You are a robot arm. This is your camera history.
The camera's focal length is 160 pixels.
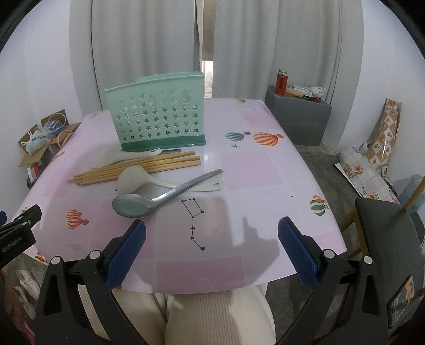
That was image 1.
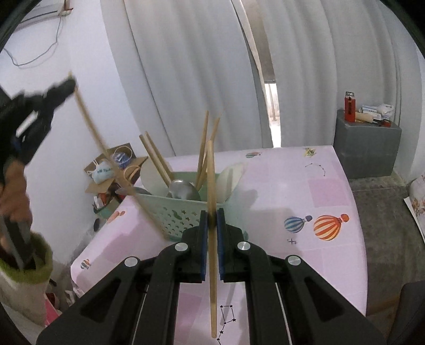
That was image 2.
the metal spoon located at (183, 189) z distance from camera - 24.2 cm
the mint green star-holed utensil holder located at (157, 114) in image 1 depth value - 27.6 cm
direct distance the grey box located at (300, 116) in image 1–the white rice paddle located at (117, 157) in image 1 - 128.8 cm
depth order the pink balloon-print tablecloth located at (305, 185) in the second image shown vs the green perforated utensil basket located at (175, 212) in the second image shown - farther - The pink balloon-print tablecloth
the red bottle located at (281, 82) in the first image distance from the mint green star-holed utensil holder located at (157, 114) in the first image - 115.2 cm
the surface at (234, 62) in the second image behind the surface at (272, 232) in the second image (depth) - 60.7 cm
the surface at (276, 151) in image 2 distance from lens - 51.9 cm
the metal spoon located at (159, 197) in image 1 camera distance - 22.2 cm
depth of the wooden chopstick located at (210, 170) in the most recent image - 14.2 cm
